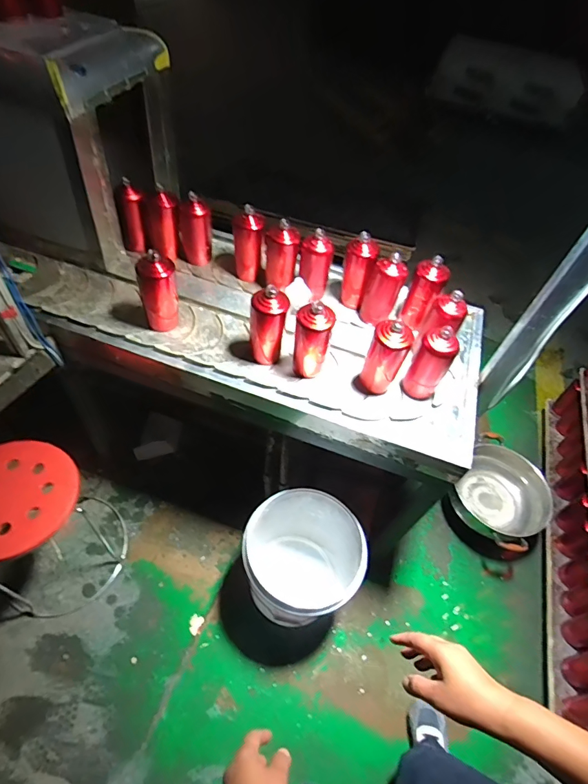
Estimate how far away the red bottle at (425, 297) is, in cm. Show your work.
Endpoints: (442, 257), (404, 322)
Actual span ≈ 19.1 cm
Span in the image = √((442 − 404)² + (322 − 257)²) = 75 px
Focal length ≈ 430 px
Distance from the camera = focal length × actual span ÷ span in the image = 430 × 19.1 ÷ 75 = 109.5 cm
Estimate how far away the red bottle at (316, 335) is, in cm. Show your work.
Endpoints: (317, 301), (310, 378)
Actual span ≈ 17.3 cm
Span in the image = √((317 − 310)² + (378 − 301)²) = 77 px
Distance from the camera = focal length × actual span ÷ span in the image = 430 × 17.3 ÷ 77 = 96.6 cm
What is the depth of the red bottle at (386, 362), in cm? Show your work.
Endpoints: (398, 320), (374, 395)
Actual span ≈ 17.2 cm
Span in the image = √((398 − 374)² + (395 − 320)²) = 79 px
Distance from the camera = focal length × actual span ÷ span in the image = 430 × 17.2 ÷ 79 = 93.6 cm
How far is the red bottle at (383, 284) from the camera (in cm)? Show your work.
Endpoints: (398, 252), (369, 323)
Actual span ≈ 19.6 cm
Span in the image = √((398 − 369)² + (323 − 252)²) = 77 px
Distance from the camera = focal length × actual span ÷ span in the image = 430 × 19.6 ÷ 77 = 109.5 cm
